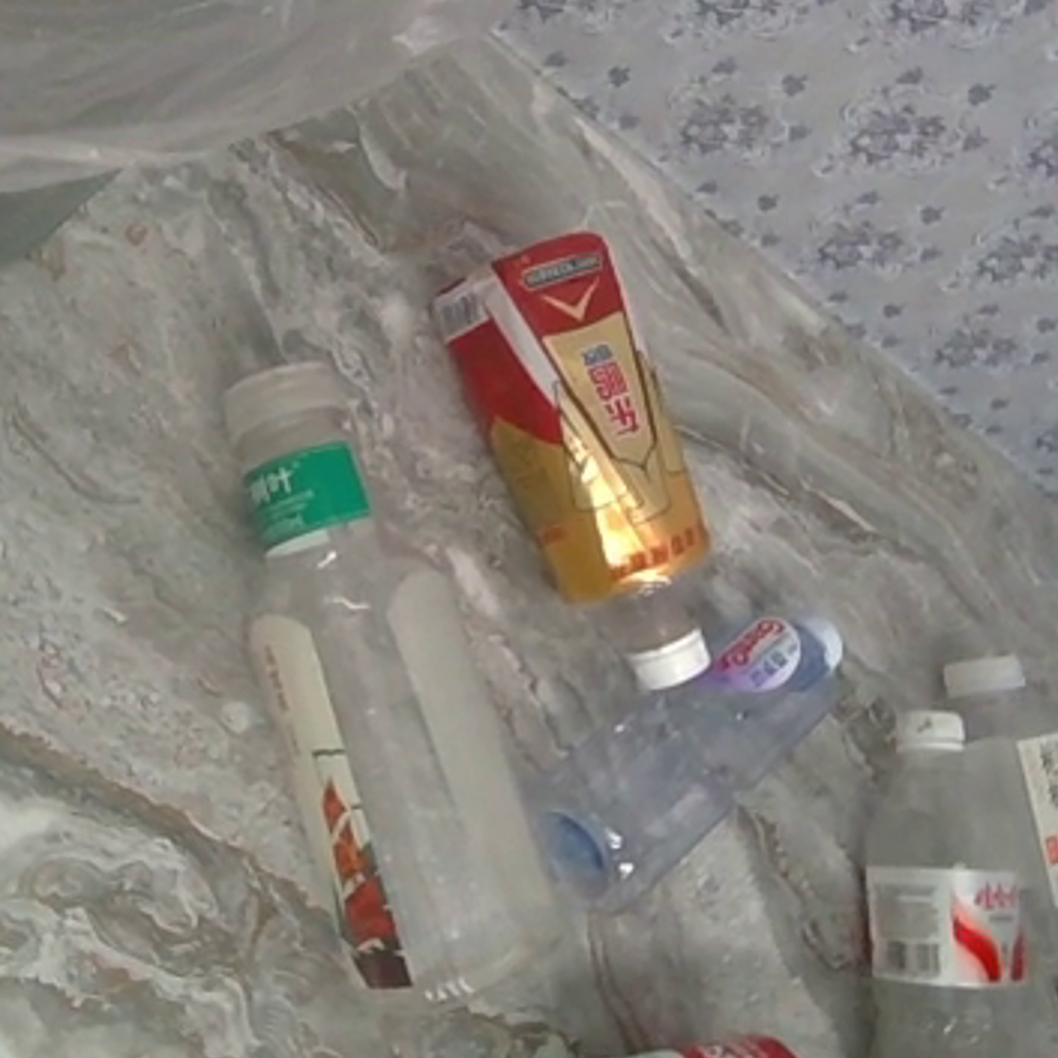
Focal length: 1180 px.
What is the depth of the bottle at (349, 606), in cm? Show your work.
Physical size ≈ 20.3 cm
Endpoints: (275, 368), (469, 992)
Size in the image = sqrt((469 - 275)^2 + (992 - 368)^2) = 653 px
Depth = focal length * physical size / size in the image = 1180 * 20.3 / 653 = 36.7 cm
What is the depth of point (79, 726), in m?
0.359
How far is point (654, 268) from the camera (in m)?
0.598
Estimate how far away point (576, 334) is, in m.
0.456
